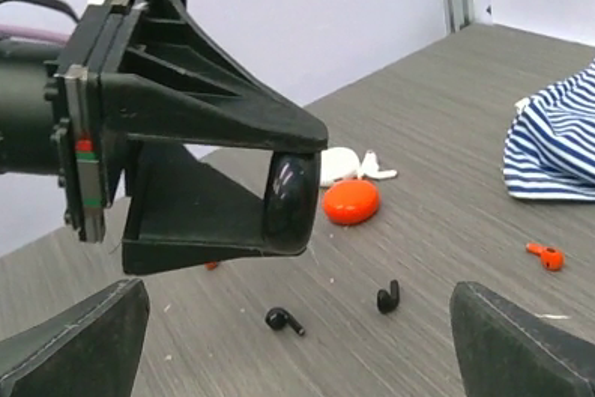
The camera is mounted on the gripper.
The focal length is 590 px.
**Question:** left/right distance from the fingertips to the tiny black earbud seen at (277, 318)
Reply in plain English.
**Answer:** Should be 1.8 centimeters to the left.

**Question:** How far forward is the tiny black earbud seen at (277, 318), measured from the fingertips along where the gripper points? Reply in plain English.
**Answer:** 14.1 centimeters in the pointing direction.

